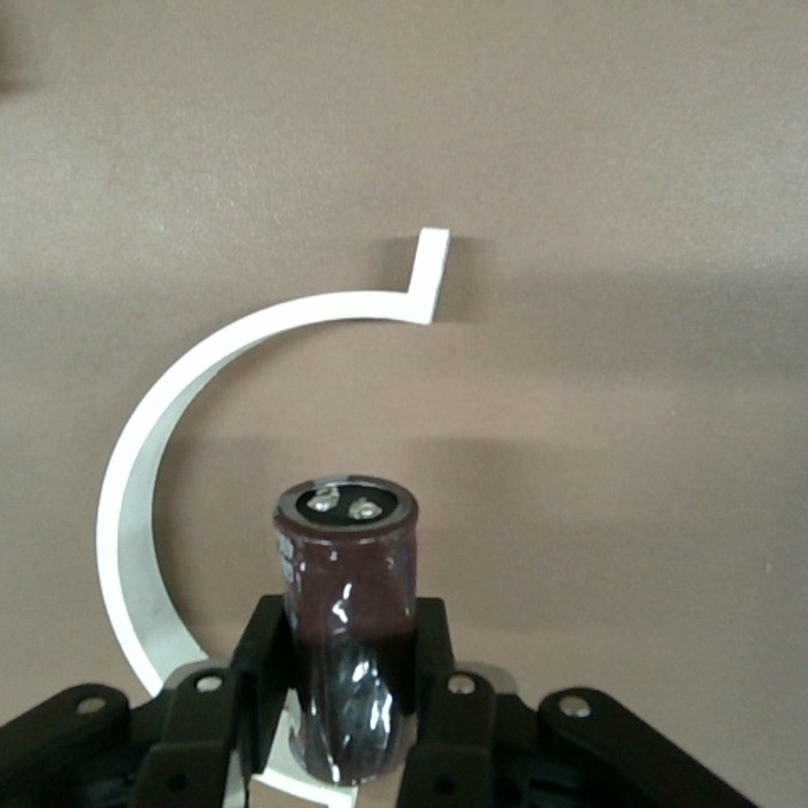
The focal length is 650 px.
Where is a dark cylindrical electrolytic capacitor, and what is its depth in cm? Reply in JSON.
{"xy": [345, 529], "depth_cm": 12.6}
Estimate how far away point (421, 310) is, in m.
0.169
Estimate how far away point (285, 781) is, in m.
0.205
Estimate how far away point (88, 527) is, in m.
0.220
